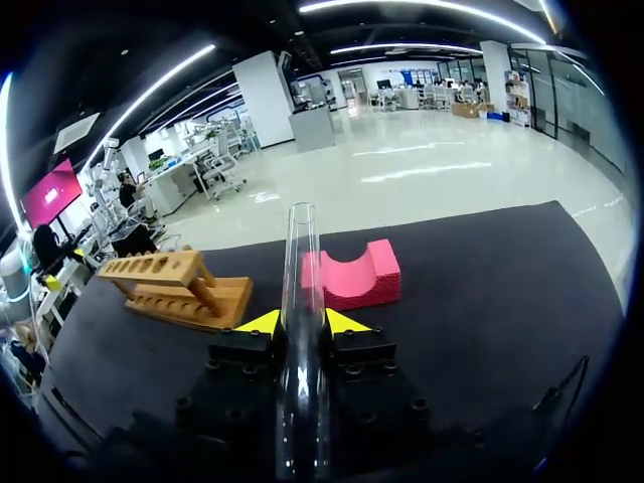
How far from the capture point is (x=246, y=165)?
406.6 cm

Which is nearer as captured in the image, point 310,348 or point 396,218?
point 310,348

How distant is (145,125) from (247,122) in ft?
11.477

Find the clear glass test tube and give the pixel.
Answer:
(300, 262)

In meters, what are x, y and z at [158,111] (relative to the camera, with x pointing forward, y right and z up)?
(4.143, -4.287, 3.517)

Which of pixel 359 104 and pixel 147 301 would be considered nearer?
pixel 147 301

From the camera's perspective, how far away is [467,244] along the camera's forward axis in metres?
0.191

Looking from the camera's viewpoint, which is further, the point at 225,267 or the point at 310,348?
the point at 225,267

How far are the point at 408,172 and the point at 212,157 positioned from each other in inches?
113.18

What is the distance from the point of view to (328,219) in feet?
5.770

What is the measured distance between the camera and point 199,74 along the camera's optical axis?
11.436 feet

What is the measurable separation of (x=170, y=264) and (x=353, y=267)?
16.3 centimetres

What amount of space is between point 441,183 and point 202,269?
7.090 ft

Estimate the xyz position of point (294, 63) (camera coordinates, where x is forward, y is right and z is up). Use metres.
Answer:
(4.671, -0.427, 4.931)

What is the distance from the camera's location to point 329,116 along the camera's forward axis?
3.405 metres

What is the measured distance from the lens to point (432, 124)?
3554mm

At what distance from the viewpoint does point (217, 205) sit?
2720mm

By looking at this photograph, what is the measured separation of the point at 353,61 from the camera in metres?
4.857
